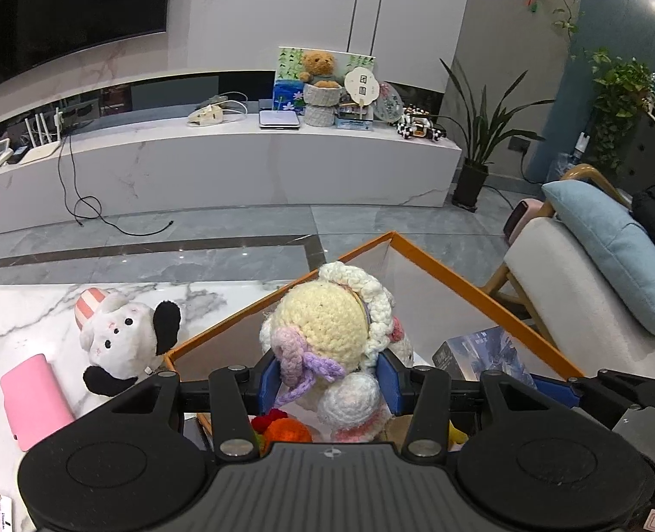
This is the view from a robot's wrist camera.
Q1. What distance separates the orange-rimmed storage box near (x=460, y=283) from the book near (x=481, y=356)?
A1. approx 3.0 in

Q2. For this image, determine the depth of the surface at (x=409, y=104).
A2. Estimated at 51.4 in.

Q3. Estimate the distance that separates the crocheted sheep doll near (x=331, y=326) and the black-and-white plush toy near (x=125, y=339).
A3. ~7.6 in

